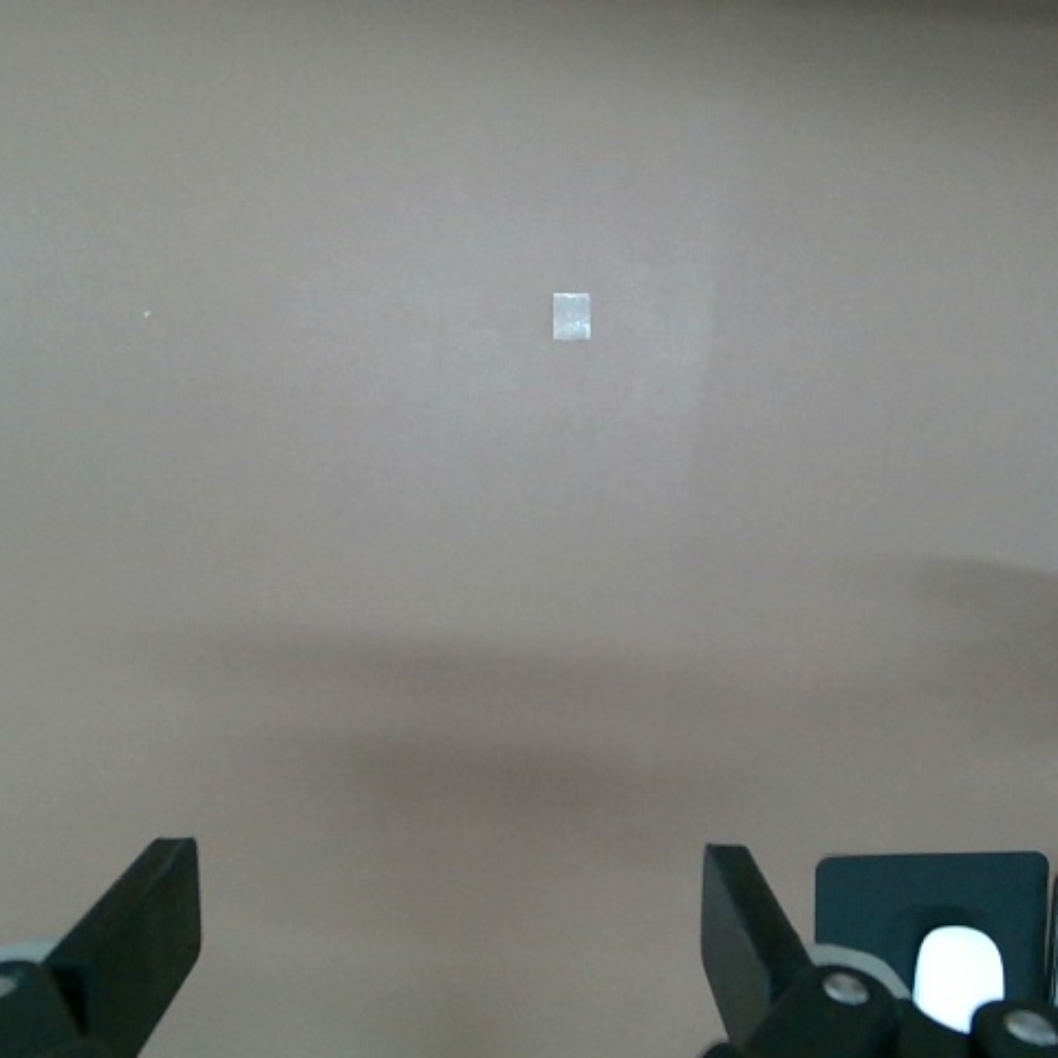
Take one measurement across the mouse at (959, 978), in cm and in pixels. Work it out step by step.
Real span: about 5.8 cm
Edge pixels: (915, 978), (1003, 978)
Apparent span = 1003 - 915 = 88 px
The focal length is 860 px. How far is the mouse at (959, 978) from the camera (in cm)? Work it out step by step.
Depth = focal length * real span / apparent span = 860 * 5.8 / 88 = 56.7 cm
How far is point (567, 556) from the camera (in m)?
0.570
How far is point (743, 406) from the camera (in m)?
0.558
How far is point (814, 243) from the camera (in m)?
0.546
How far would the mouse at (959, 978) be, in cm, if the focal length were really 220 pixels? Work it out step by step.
Depth = focal length * real span / apparent span = 220 * 5.8 / 88 = 14.5 cm
